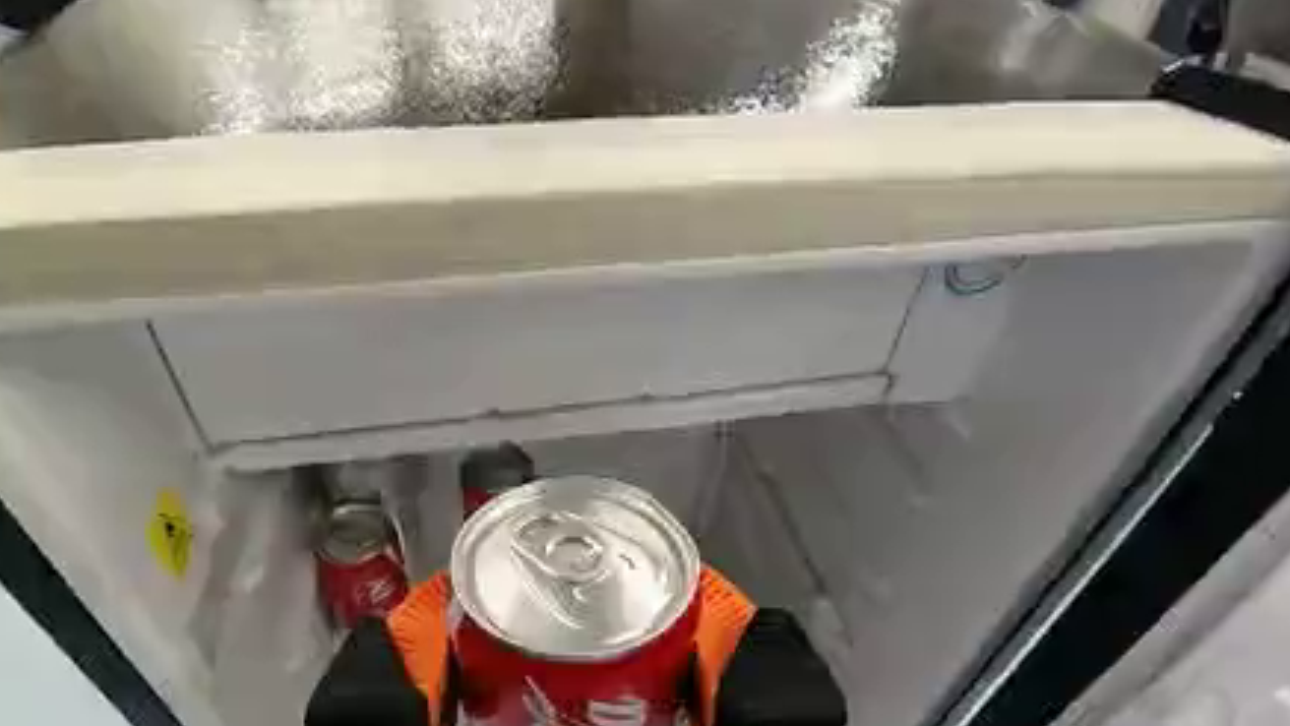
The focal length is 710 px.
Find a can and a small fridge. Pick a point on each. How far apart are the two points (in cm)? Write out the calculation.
Can: at (577, 571), depth ≈ 16.3 cm
Small fridge: at (1081, 402), depth ≈ 30.1 cm
Gap in the image plane ≈ 22.3 cm
Depth gap = 30.1 - 16.3 = 13.8 cm
Straight-line distance = √(gap in the image plane² + depth gap²) = √(22.3² + 13.8²) = 26.2 cm
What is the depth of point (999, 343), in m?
0.34
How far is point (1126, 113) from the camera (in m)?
0.23
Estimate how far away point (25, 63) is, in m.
0.25
